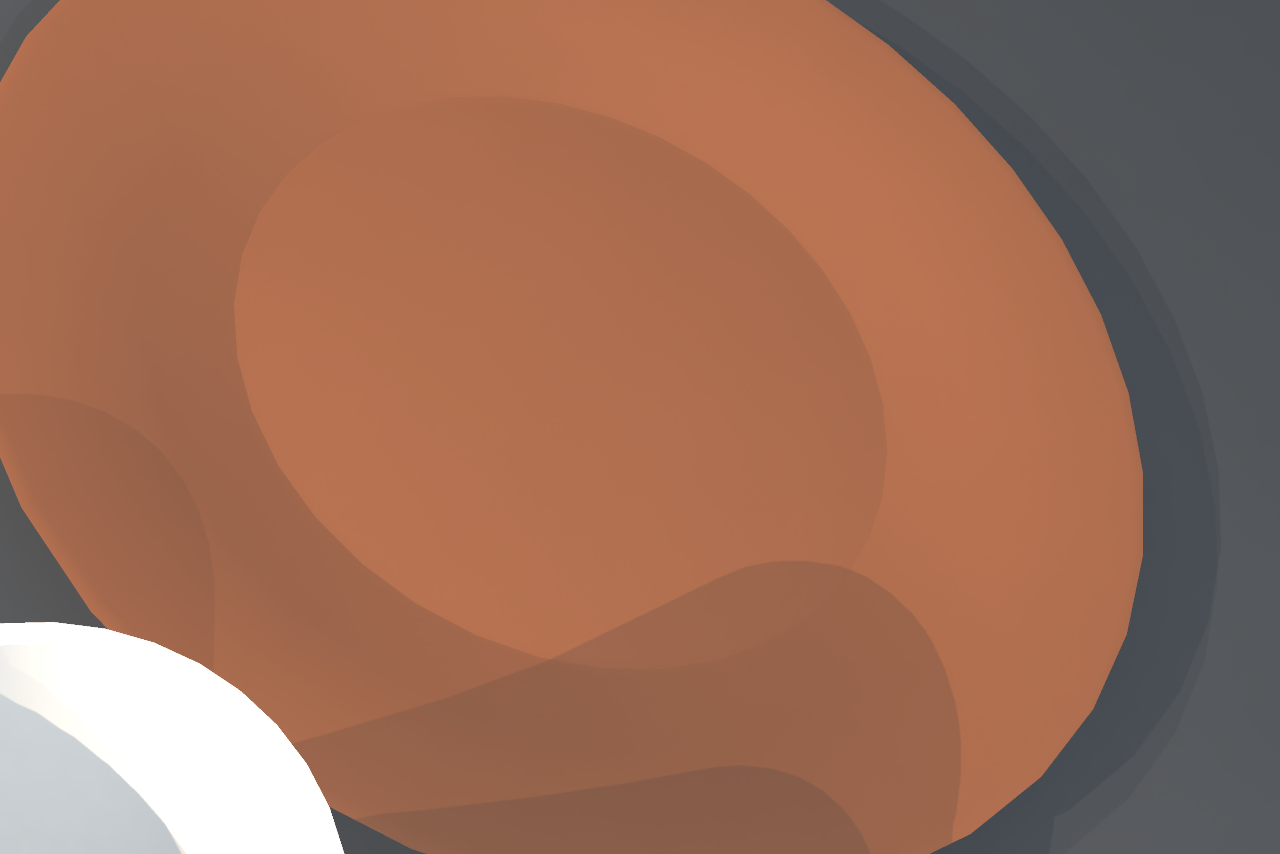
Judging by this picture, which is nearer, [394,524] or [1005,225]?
[394,524]

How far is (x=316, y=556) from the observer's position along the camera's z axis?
365 mm

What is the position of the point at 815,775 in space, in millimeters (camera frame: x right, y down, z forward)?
(34, 68, 368)

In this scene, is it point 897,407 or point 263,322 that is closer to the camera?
point 263,322

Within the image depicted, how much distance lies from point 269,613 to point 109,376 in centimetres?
5.7

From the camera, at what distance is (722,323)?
0.44m

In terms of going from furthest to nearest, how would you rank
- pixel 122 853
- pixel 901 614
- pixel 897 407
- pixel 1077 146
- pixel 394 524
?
pixel 1077 146
pixel 897 407
pixel 901 614
pixel 394 524
pixel 122 853

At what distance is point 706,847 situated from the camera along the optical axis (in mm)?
346

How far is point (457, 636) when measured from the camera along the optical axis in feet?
1.21

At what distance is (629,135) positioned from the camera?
46.3 centimetres

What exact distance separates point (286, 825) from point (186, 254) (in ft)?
0.60

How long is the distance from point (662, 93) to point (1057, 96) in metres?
0.14

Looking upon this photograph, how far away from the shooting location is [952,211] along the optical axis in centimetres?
47.2

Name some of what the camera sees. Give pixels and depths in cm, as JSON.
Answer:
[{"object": "plate", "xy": [568, 411], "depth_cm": 40.9}]

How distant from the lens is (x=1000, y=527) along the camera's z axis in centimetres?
42.5

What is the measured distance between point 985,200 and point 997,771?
160 mm

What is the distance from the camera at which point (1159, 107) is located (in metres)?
0.56

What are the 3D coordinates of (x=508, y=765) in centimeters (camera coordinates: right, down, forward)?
(-2.4, 6.2, 34.6)
